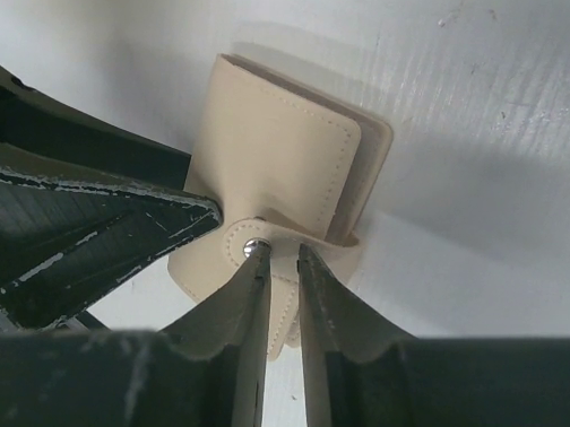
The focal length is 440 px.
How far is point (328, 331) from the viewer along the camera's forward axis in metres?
0.079

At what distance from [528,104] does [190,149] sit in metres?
0.143

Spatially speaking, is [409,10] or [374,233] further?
[374,233]

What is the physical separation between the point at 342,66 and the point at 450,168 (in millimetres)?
53

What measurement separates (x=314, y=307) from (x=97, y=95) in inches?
8.08

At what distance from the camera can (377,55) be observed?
149 mm

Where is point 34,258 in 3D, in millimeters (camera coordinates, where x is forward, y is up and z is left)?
(149, -15, 85)

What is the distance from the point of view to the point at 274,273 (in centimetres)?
17.0

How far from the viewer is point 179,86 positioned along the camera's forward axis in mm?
206

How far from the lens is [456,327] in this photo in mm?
152

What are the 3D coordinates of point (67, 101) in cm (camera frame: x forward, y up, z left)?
(26.3, 6.8, 13.1)

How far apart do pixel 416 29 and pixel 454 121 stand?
1.26 inches

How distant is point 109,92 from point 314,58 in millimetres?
130

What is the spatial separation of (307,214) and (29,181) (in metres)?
0.089

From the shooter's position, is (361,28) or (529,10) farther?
(361,28)

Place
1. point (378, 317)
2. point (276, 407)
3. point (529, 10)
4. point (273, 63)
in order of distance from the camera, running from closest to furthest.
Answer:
point (378, 317), point (529, 10), point (273, 63), point (276, 407)

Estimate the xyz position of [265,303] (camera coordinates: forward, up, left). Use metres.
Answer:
(0.122, -0.025, 0.005)

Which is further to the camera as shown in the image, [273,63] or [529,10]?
[273,63]

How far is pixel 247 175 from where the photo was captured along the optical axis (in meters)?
0.170

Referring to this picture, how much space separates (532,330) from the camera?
137 millimetres

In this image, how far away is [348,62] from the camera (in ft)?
0.510

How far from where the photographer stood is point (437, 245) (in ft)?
0.493

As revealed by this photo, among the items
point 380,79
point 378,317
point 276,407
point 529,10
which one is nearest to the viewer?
point 378,317
